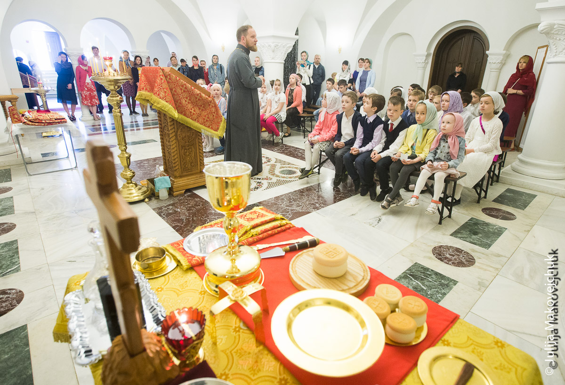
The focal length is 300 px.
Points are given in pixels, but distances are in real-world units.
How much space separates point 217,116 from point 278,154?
2282 millimetres

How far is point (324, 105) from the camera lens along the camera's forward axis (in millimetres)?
5008

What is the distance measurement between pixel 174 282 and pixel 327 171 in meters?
4.22

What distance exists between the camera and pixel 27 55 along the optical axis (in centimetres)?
1734

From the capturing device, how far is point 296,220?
3.40m

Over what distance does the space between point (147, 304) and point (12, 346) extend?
4.84ft

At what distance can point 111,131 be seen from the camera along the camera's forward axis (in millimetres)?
7996

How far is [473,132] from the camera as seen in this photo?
421 cm

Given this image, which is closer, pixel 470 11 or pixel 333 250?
pixel 333 250

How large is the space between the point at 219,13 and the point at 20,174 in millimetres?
9165

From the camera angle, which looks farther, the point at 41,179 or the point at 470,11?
the point at 470,11

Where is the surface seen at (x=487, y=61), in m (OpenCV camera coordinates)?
(5.68, -3.63, 8.45)

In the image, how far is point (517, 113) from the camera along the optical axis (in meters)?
6.74

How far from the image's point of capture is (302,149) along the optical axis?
6.55 m

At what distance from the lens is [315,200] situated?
13.0 ft

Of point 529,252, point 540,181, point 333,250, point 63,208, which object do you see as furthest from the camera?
point 540,181

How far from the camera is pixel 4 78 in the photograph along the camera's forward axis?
220 inches

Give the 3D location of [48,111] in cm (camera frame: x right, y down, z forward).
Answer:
(-422, -146, 548)

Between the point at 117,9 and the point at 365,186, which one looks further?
the point at 117,9

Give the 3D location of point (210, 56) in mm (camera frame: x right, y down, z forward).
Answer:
(-2882, -5453, 12203)

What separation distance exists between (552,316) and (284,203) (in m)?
2.65

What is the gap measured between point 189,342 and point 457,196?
3969 millimetres

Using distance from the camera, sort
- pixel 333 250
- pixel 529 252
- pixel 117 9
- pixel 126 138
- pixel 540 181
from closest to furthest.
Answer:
pixel 333 250, pixel 529 252, pixel 540 181, pixel 126 138, pixel 117 9
